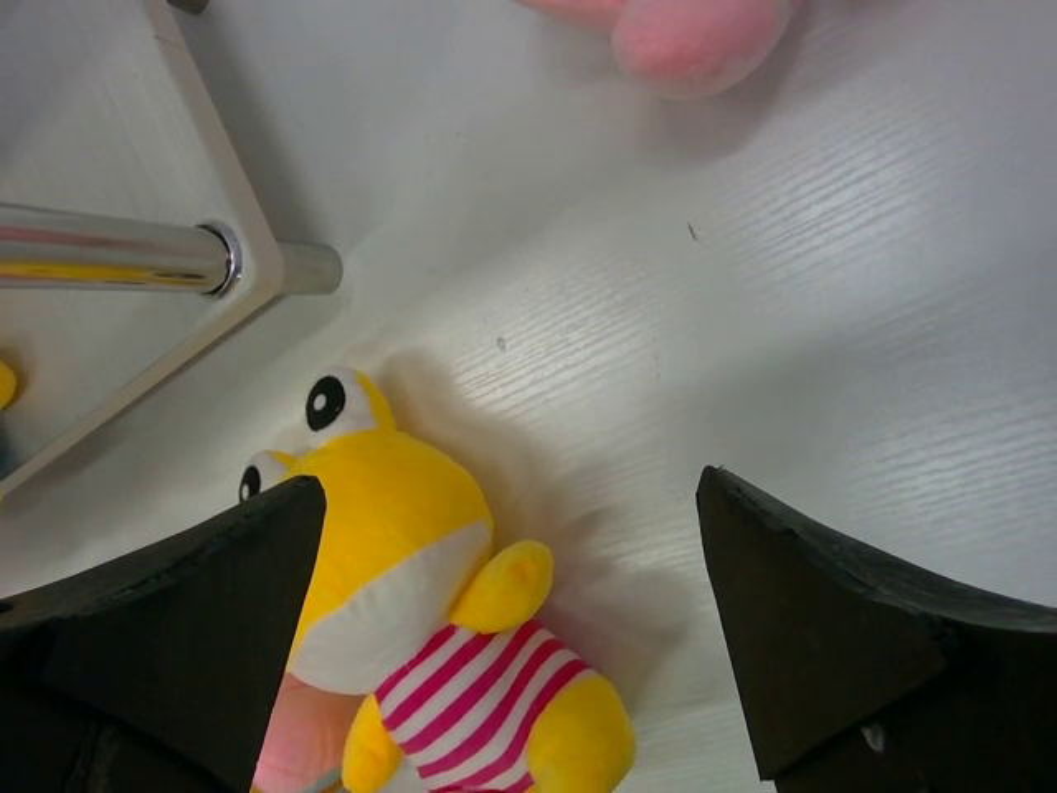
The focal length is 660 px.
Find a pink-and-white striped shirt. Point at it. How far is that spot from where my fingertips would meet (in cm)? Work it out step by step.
Where the fingertips would meet: pixel (508, 485), depth ≈ 14.9 cm
Pink-and-white striped shirt: pixel (464, 702), depth ≈ 23.6 cm
Forward = object depth − fingertip depth = 23.6 − 14.9 = 8.7 cm
Right of the fingertips ≈ -1.9 cm
Down from the fingertips ≈ 9.0 cm
Straight-line distance = √(forward² + right² + down²) = √(8.7² + (-1.9)² + 9.0²) = 12.7 cm
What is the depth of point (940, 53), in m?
0.210
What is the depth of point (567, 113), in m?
0.261
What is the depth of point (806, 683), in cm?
9.2
